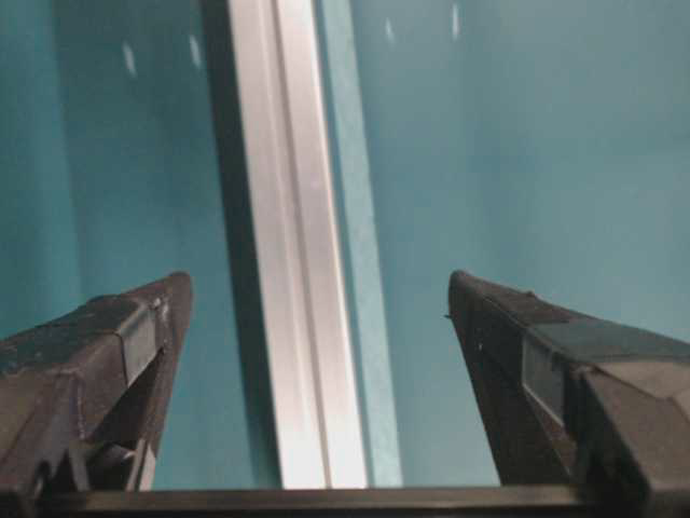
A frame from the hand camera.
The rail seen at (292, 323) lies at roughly 312 millimetres from the camera.
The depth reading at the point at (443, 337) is 313 millimetres.
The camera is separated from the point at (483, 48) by 317 millimetres.
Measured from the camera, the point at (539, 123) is 314 millimetres away.
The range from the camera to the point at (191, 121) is 324 millimetres.
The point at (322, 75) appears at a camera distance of 315 millimetres.
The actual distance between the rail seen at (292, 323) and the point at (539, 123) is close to 145 millimetres.
